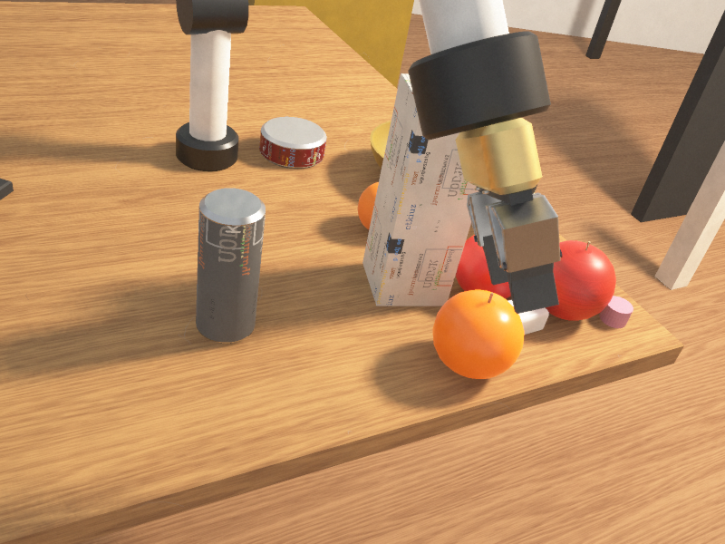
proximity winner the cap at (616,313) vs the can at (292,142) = the cap
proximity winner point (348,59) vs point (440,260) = point (440,260)
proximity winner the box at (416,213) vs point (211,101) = the box at (416,213)
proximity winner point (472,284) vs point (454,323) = point (454,323)
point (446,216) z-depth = 65.4 cm
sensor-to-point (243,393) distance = 58.9 cm
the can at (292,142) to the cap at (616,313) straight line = 43.2 cm
